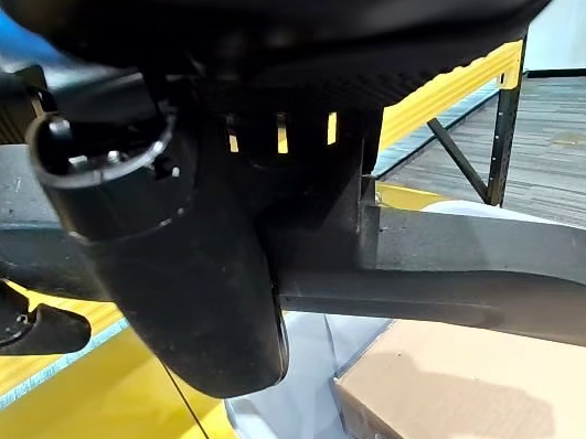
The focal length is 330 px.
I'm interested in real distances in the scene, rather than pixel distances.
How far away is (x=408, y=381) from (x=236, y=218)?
1.167 feet

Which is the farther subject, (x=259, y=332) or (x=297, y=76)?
(x=259, y=332)

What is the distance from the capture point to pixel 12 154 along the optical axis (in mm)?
88

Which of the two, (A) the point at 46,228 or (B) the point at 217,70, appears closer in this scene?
(B) the point at 217,70

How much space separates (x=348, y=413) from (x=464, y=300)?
1.192 ft

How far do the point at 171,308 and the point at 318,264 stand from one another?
0.036 meters

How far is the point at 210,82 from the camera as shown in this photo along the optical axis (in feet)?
0.186

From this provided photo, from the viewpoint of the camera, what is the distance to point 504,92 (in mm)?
791

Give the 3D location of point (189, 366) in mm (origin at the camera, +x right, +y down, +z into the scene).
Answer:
(-26, 37, 81)

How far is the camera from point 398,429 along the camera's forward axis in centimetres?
32.0

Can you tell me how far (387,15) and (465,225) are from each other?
0.062 metres

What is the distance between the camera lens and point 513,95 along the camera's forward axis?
78.8cm

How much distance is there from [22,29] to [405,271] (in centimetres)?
8.5

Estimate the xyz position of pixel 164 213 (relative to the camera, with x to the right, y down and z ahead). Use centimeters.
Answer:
(-2.2, -0.1, 5.6)

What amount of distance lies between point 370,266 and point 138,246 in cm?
5.4

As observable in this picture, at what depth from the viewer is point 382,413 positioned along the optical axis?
33.4 centimetres

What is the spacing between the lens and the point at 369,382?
1.175 ft

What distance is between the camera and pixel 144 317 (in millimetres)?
69

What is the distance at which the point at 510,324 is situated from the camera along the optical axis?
0.327 ft

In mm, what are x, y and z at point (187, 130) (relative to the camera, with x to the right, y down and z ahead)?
(-18, -15, 57)

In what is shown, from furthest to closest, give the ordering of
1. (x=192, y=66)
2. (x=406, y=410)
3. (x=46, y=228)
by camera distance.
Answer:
1. (x=406, y=410)
2. (x=46, y=228)
3. (x=192, y=66)

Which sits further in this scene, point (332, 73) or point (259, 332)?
point (259, 332)

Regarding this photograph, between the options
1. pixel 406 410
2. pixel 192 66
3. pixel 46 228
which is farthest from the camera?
pixel 406 410
